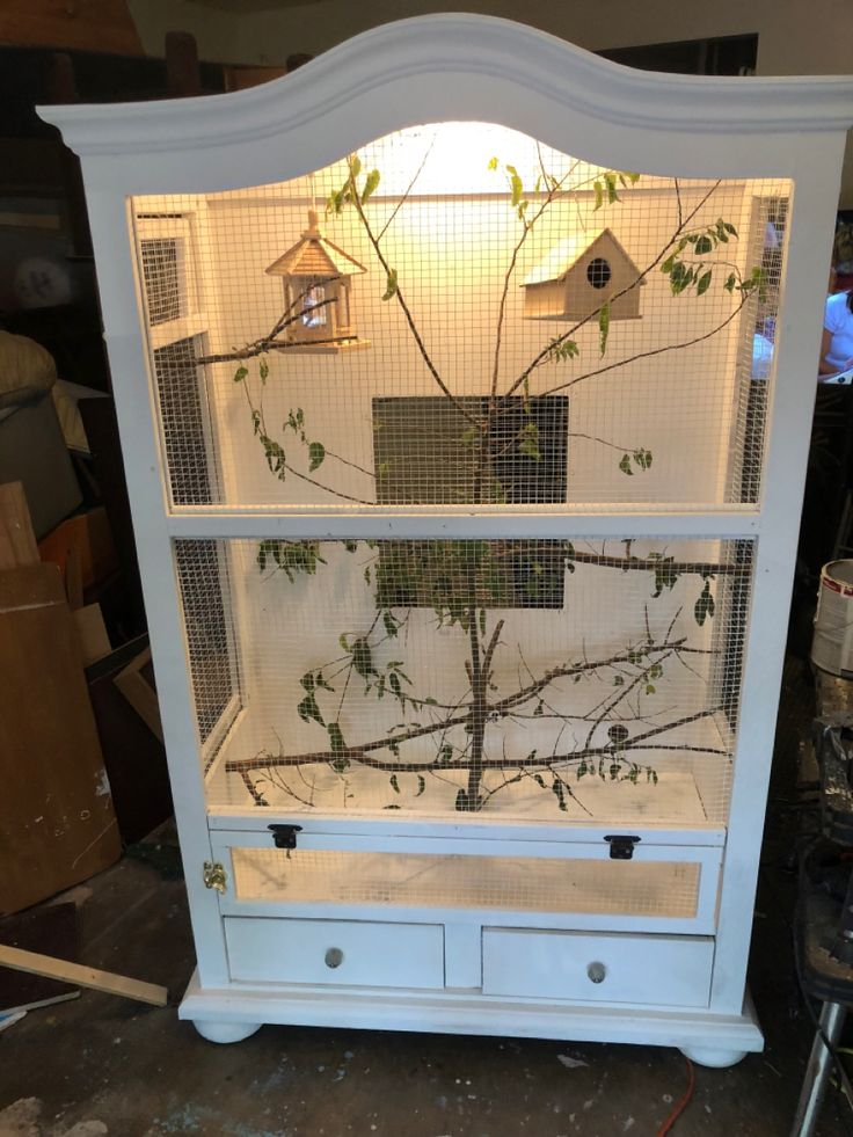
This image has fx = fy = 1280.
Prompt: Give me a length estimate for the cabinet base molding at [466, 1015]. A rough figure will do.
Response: 1.1 m.

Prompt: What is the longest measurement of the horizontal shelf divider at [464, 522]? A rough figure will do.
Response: 0.9 m.

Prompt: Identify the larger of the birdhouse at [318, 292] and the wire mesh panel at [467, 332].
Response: The wire mesh panel.

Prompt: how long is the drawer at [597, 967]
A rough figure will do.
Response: 0.4 m.

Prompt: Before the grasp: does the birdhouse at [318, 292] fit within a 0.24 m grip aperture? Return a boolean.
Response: True

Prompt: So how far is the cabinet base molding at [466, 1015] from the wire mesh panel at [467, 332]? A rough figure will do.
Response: 1.2 m.

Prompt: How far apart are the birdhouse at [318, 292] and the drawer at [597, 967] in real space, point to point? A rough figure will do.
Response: 1.3 m.

